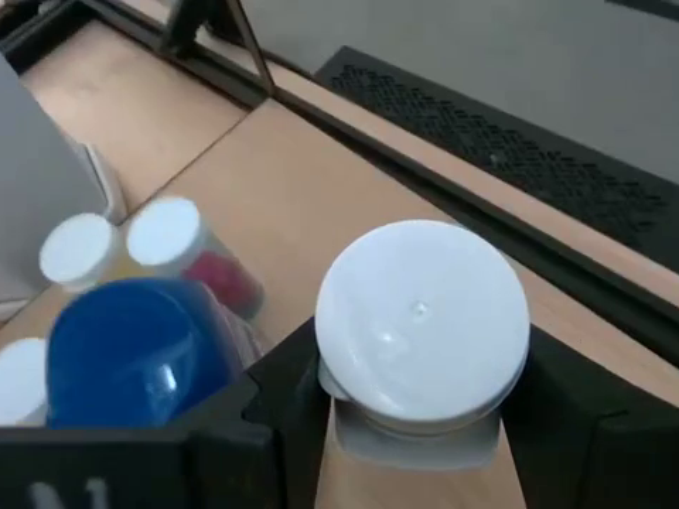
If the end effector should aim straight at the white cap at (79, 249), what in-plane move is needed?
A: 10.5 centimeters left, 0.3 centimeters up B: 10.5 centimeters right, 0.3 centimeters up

A

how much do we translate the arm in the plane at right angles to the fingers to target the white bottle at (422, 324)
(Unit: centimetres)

0.1 centimeters right, 1.5 centimeters up

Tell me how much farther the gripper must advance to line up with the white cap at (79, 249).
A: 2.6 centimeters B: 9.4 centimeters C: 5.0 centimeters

C

